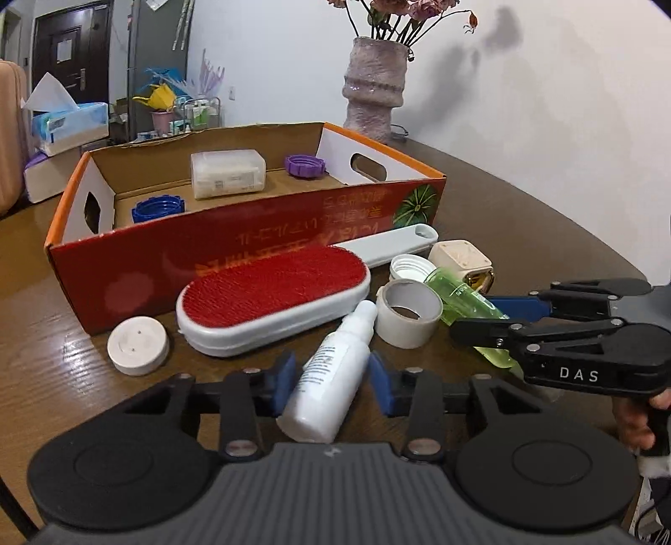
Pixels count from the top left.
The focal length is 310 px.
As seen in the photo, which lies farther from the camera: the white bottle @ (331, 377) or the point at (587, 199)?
The point at (587, 199)
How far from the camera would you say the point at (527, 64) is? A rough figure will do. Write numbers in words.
Forty-five centimetres
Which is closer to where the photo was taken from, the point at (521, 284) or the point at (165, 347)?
The point at (165, 347)
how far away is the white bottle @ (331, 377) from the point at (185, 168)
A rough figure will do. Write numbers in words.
Thirty-two centimetres
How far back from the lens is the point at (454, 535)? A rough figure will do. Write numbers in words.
Three centimetres
